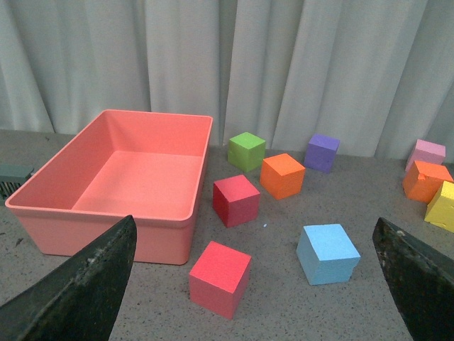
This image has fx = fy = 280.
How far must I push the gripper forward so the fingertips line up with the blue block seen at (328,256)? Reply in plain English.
Along the gripper's pointing direction, the blue block seen at (328,256) lies ahead of the fingertips by 193 millimetres.
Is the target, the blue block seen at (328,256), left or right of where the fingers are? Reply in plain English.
Relative to the end effector, the blue block seen at (328,256) falls on the right.
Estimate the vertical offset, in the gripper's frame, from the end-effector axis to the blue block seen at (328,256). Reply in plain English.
The TCP, moving up or down in the end effector's frame to center on the blue block seen at (328,256), needs to go 216 millimetres down.
